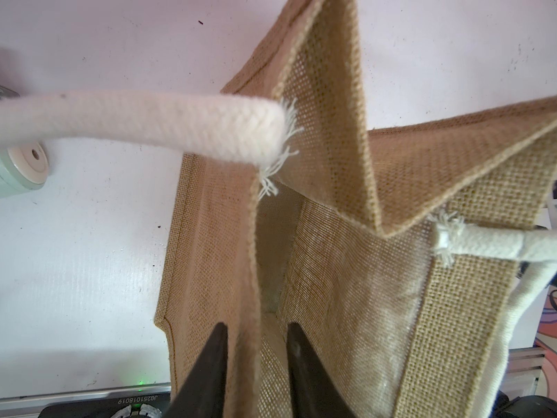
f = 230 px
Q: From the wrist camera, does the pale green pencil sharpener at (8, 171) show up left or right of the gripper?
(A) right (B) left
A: B
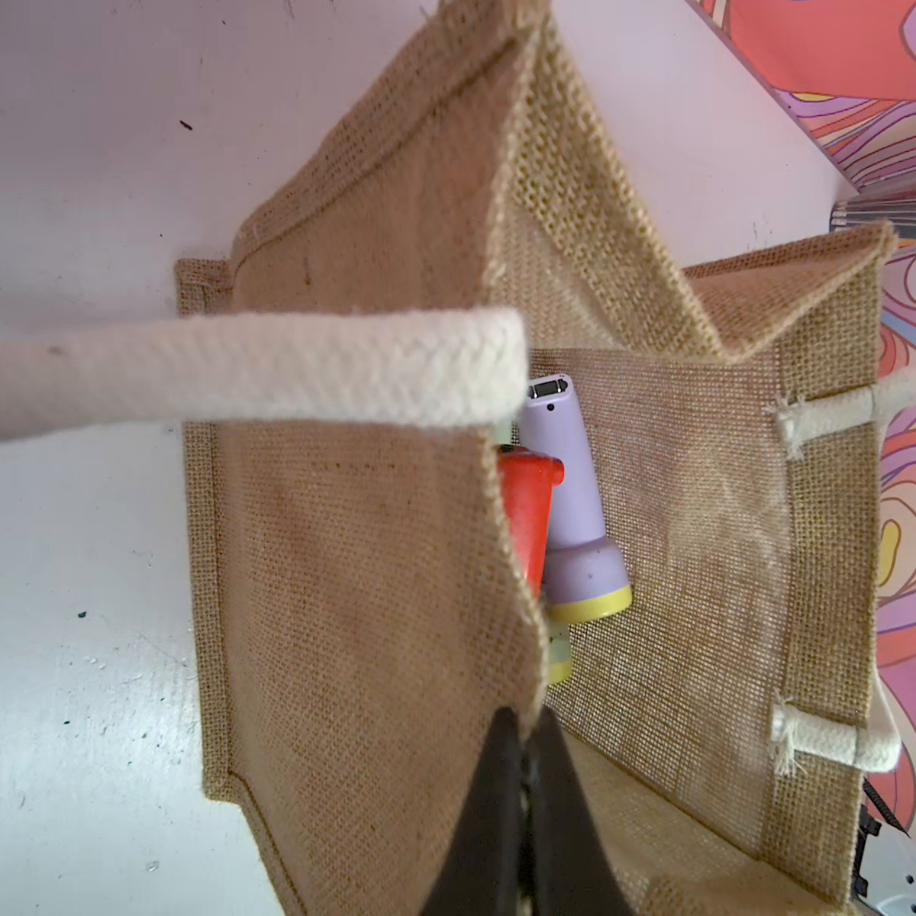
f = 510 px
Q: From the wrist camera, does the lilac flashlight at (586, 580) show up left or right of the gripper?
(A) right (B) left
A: A
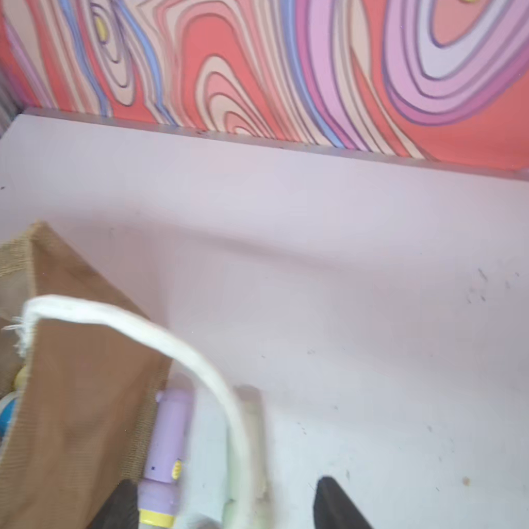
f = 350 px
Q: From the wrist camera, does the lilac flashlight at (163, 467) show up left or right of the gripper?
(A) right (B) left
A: B
